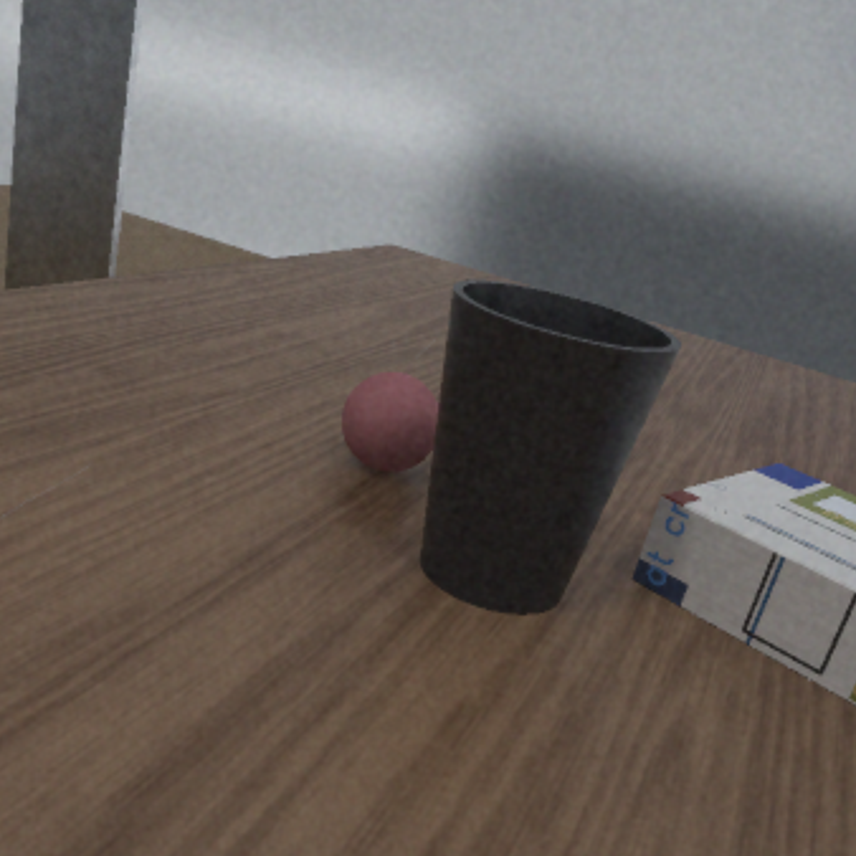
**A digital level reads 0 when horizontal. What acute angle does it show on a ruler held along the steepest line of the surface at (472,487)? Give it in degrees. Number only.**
83

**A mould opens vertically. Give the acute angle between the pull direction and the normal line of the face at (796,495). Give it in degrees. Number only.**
0

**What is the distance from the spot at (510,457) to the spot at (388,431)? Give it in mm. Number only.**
97

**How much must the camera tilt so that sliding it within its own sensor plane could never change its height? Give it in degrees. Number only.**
72

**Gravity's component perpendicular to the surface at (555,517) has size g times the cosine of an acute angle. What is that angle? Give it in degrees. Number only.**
83

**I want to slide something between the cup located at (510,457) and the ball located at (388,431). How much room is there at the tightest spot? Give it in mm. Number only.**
40

